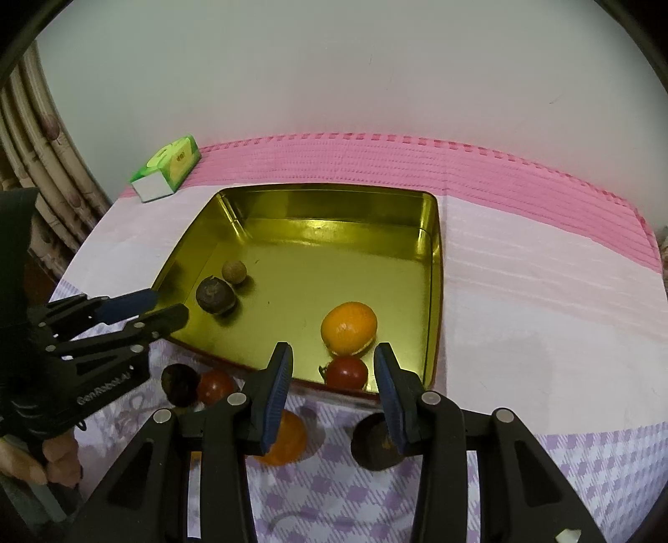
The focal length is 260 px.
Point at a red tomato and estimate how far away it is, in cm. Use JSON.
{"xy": [347, 373], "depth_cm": 15.9}
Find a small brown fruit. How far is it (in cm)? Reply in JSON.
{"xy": [234, 272], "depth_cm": 23.0}
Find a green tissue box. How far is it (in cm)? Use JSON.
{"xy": [167, 169], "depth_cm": 36.1}
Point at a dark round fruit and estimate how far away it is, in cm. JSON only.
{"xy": [215, 295], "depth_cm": 21.4}
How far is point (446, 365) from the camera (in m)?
0.172
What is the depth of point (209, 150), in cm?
46.7
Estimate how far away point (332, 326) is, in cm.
17.4
